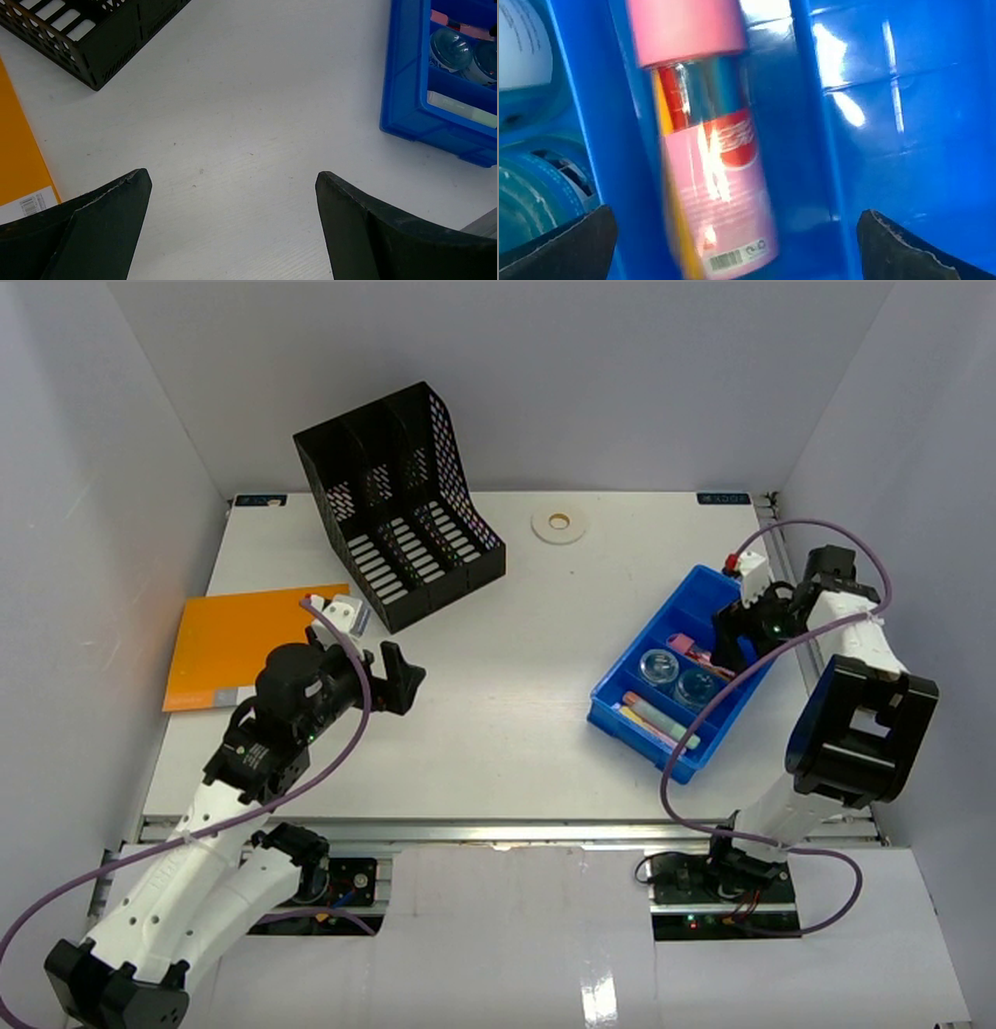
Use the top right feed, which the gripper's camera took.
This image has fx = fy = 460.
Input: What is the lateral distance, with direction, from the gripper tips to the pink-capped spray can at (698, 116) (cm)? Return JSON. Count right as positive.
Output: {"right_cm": -1.5}
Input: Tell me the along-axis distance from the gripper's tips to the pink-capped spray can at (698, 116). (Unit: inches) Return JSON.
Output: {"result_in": 1.6}
